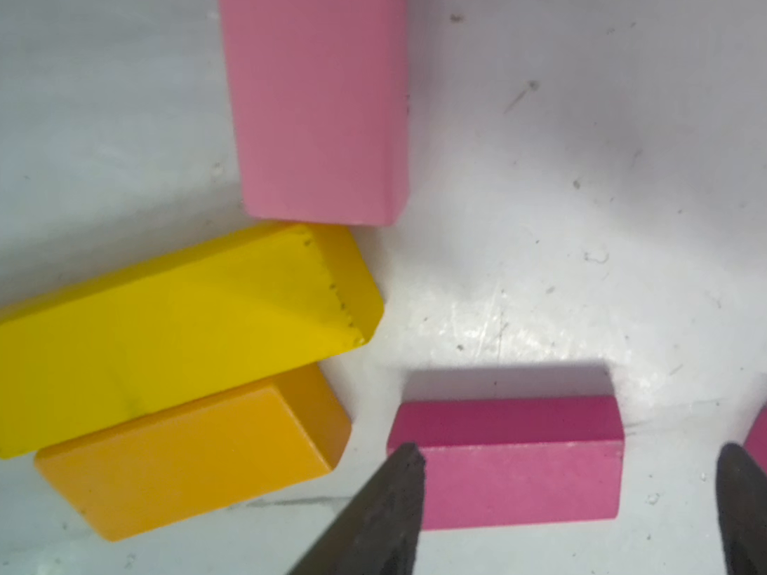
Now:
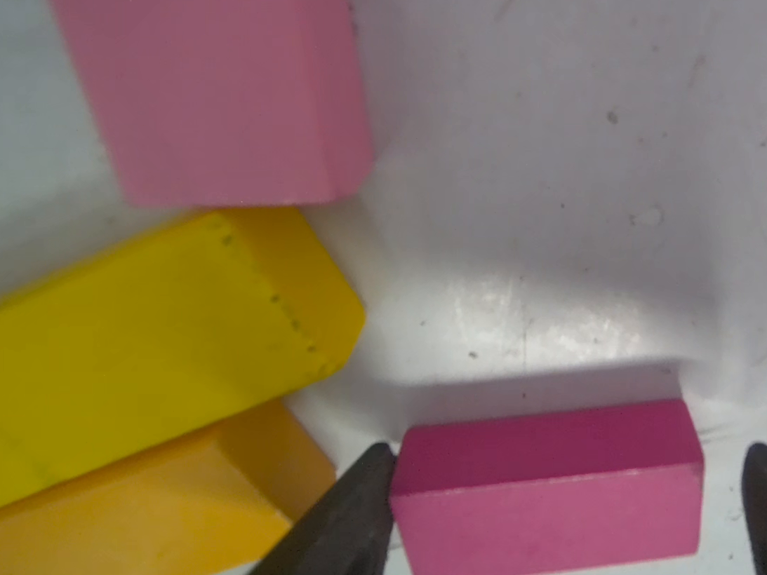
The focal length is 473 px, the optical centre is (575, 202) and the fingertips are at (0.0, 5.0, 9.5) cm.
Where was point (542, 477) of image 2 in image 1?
[505, 442]
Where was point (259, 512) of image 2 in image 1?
[299, 447]
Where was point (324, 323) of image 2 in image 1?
[361, 308]
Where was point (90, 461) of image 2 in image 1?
[171, 400]
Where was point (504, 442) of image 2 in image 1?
[478, 416]
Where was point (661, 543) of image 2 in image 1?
[588, 508]
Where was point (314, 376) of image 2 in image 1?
[349, 346]
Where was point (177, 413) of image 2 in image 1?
[242, 366]
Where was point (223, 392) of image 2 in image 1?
[280, 353]
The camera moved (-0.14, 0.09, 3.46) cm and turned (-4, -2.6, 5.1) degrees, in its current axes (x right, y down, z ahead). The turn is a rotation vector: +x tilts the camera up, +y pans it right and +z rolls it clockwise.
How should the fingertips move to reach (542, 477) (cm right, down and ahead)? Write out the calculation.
Match in image 1: (505, 442)
Lens distortion: small
Corrected for the turn = (505, 442) rotated by (4, 2.6, -5.1) degrees = (548, 405)
Disparity in y = 405 - 477 = -72 px
Pixels from centre = 405 - 202 = 203 px
Depth = (focal length * move down - pixels from centre * move ahead) / disparity = (473 * 0.09 - 203 * 3.46) / (-72) = (42.57 - 702.38) / (-72) = -659.81 / (-72) = 9.2 cm
Right of the camera ≈ -0.6 cm
Down from the camera ≈ 5.0 cm
Offset = (right, down, depth) - fingertips = (-0.6, 5.0, 9.2) - (0.0, 5.0, 9.5) = (-0.6, 0.0, -0.3) cm
Between the fingers? yes
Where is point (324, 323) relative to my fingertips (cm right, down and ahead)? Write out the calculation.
Match in image 1: (361, 308)
Lens distortion: small
Corrected for the turn = (361, 308) rotated by (4, 2.6, -5.1) degrees = (398, 289)
Disparity in x = 398 - 324 = 74 px
Pixels from centre = 398 - 575 = -177 px
Depth = (focal length * move right - pixels from centre * move ahead) / disparity = (473 * (-0.14) - (-177) * 3.46) / 74 = (-66.22 - (-612.42)) / 74 = 546.2 / 74 = 7.4 cm
Right of the camera = (x - centre x) * depth / focal length = (324 - 575) * 7.4 / 473 = -3.9 cm
Down from the camera = (y - centre y) * depth / focal length = (323 - 202) * 7.4 / 473 = 1.9 cm
Offset = (right, down, depth) - fingertips = (-3.9, 1.9, 7.4) - (0.0, 5.0, 9.5) = (-3.9, -3.1, -2.1) cm
Between the fingers? no
